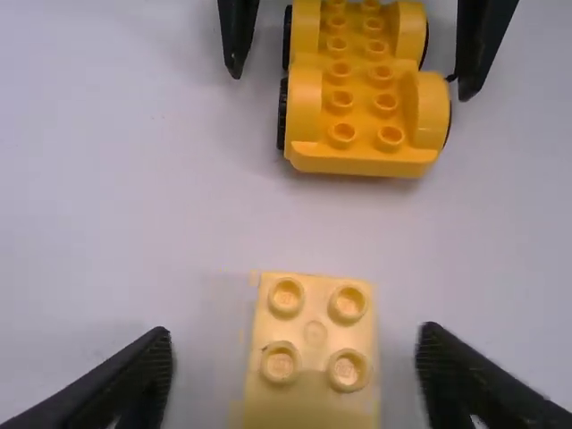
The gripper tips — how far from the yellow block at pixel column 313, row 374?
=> Roughly 1.3 cm.
